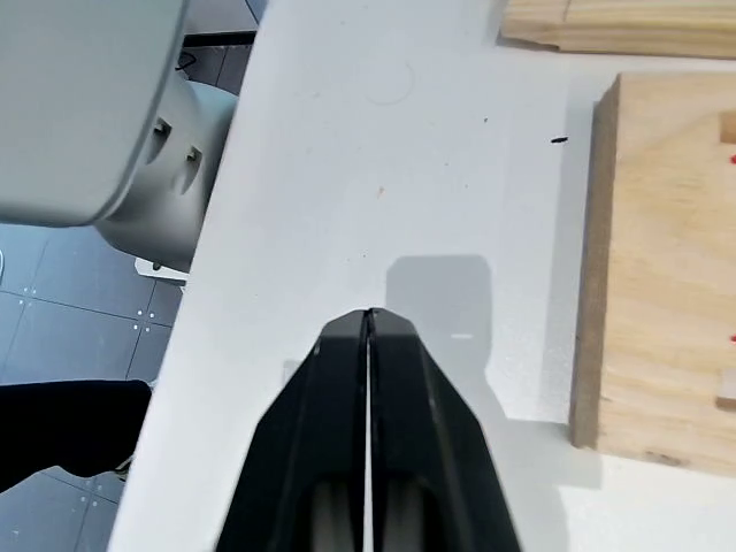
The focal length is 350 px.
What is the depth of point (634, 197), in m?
0.12
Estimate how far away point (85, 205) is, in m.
0.14
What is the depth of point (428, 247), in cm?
15.8
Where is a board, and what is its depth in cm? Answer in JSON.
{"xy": [656, 351], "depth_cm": 11.0}
